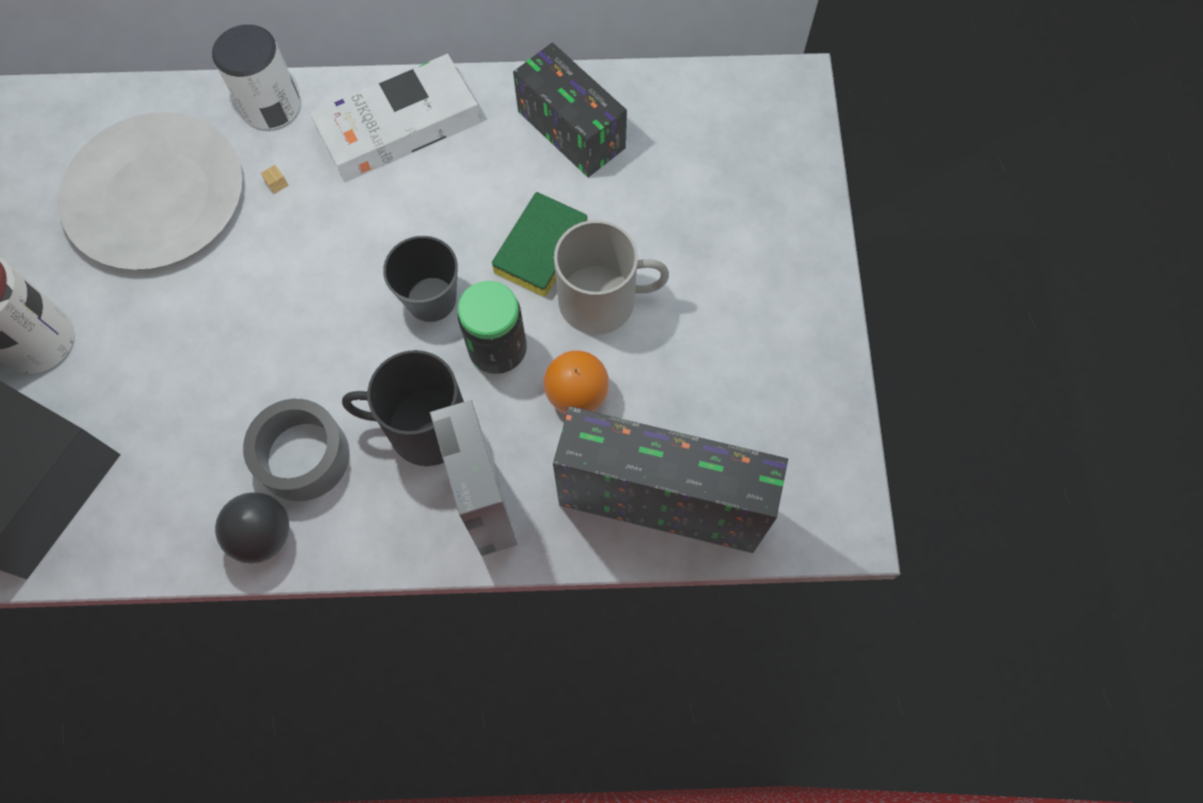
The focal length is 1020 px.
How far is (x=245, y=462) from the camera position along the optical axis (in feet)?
3.483

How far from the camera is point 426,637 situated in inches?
75.76

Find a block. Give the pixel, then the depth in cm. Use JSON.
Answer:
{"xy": [274, 179], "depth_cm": 121.2}

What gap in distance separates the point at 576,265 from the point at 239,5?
24.75 inches

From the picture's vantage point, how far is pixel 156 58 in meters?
1.468

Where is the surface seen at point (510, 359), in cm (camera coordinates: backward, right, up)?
(-111.7, -10.0, 4.6)

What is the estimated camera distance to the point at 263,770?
1842 millimetres

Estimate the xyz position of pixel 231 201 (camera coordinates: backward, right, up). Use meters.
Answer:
(-1.204, -0.439, 0.237)

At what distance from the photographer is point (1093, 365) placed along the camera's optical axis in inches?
83.37

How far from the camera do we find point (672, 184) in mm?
1234

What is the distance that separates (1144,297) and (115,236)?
6.527 ft

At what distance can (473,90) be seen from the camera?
1281 millimetres

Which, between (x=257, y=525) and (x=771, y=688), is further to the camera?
(x=771, y=688)

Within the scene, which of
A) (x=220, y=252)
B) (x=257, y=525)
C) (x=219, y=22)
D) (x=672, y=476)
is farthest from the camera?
(x=219, y=22)

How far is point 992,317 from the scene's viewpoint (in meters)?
2.156

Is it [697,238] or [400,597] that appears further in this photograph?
[400,597]

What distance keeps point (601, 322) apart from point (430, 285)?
8.24 inches

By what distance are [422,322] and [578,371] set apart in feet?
0.699
